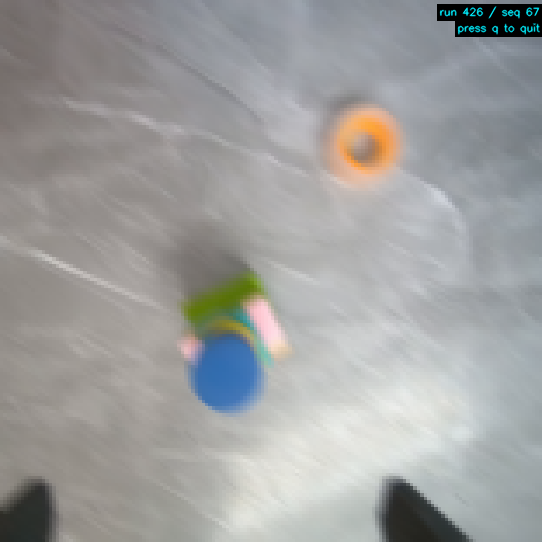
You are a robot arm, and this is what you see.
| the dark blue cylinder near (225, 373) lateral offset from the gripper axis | Right by 0.005 m |
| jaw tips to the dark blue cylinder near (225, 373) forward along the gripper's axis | 0.063 m |
